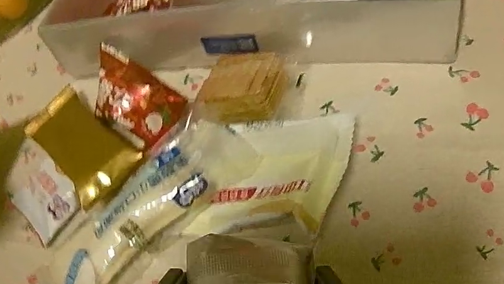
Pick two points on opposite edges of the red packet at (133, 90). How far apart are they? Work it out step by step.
True size ≈ 3.5 cm
Opposite edges: (112, 123), (148, 70)
Size in the image = √((148 - 112)² + (123 - 70)²) = 64 px
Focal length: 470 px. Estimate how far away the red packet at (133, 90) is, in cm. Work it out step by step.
Distance = focal length × true size / size in the image = 470 × 3.5 / 64 = 25.7 cm
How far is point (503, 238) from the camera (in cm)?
17.9
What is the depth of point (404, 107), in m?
0.227
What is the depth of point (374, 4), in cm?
21.3
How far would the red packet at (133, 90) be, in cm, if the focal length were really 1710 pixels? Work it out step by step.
Distance = focal length × true size / size in the image = 1710 × 3.5 / 64 = 93.5 cm
